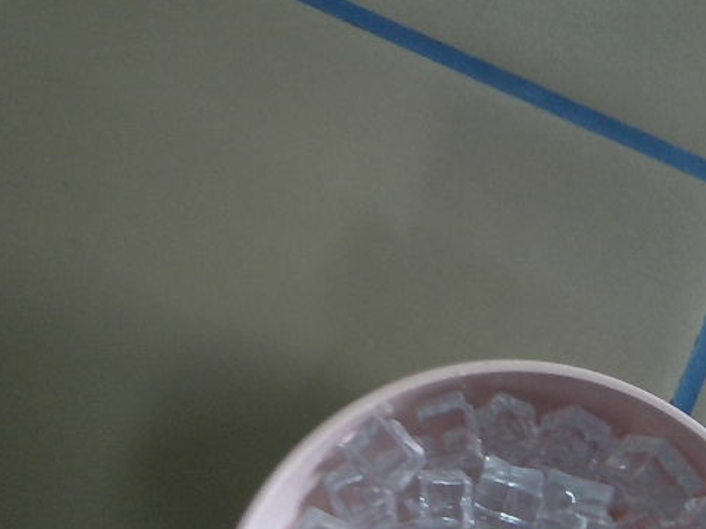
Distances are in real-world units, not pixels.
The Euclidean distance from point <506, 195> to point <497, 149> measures 2.3 centimeters.
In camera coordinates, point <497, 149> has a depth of 32.6 centimeters.
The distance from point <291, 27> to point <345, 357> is 16.3 centimeters.
